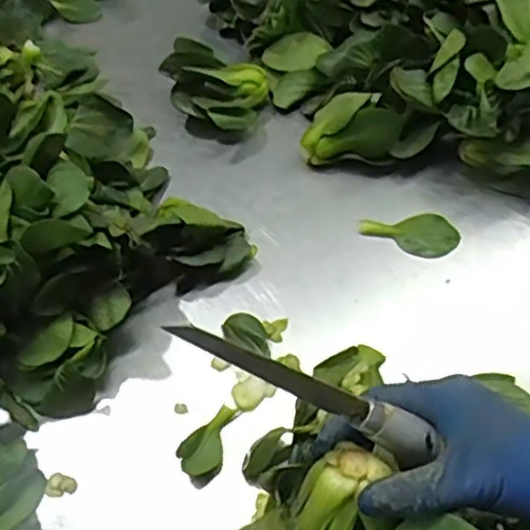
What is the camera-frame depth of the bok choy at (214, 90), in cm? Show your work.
Opposite edges: (159, 65), (262, 107)
Actual span across the line of sight ≈ 12.1 cm
Apparent span = √((262 - 159)² + (107 - 65)²) = 111 px
Focal length ≈ 670 px
Distance = focal length × actual span / apparent span = 670 × 12.1 / 111 = 73.0 cm
